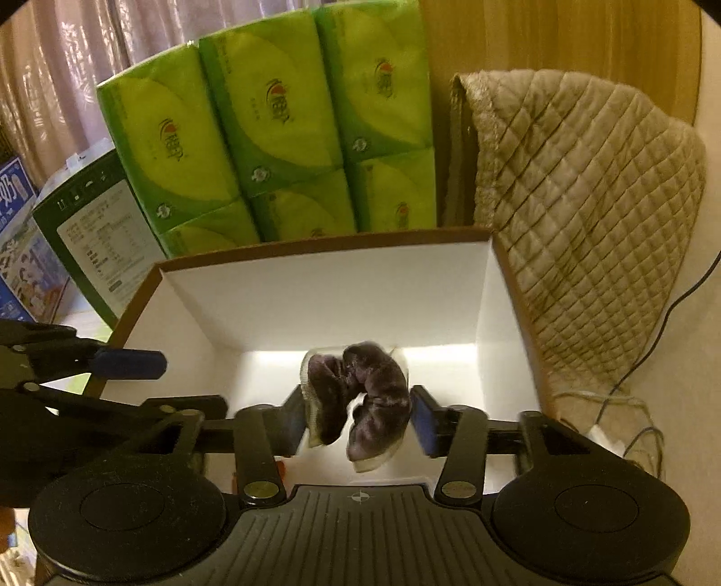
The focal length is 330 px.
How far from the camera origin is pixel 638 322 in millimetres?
439

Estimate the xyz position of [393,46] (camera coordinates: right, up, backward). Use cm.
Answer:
(2.5, 19.8, -19.2)

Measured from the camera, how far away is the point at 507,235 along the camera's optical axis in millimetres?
363

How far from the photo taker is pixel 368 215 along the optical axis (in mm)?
291

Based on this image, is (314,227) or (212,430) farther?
(314,227)

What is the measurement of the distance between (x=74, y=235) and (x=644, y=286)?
2.509ft

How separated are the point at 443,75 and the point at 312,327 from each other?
0.950 feet

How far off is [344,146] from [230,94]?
0.098 meters

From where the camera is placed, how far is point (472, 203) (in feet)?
1.113

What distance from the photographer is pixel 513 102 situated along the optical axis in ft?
0.850

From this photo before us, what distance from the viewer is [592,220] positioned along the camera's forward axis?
13.36 inches

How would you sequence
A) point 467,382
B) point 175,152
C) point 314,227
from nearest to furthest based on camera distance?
1. point 175,152
2. point 467,382
3. point 314,227

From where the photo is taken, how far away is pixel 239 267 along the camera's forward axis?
0.744ft

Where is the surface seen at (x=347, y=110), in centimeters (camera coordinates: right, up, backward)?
(-0.9, 15.1, -22.1)

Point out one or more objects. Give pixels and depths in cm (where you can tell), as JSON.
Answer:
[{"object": "quilted beige cover", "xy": [585, 203], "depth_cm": 31.8}, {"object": "dark purple scrunchie", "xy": [360, 396]}]

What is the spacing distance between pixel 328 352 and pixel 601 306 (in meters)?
0.434

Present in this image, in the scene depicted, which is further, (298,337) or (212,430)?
(298,337)

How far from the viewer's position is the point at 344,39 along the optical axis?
0.593 ft
